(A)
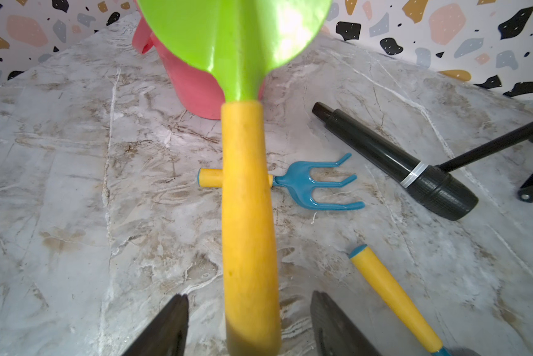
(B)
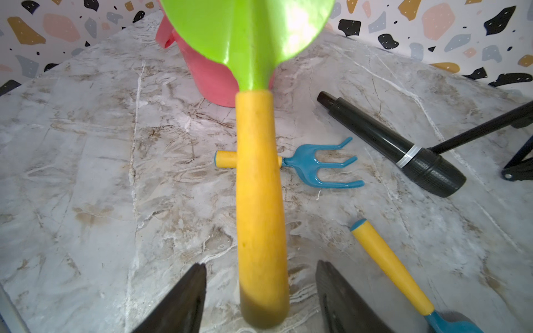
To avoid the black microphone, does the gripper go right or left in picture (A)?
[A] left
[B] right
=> A
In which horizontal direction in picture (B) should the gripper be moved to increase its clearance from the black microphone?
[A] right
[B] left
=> B
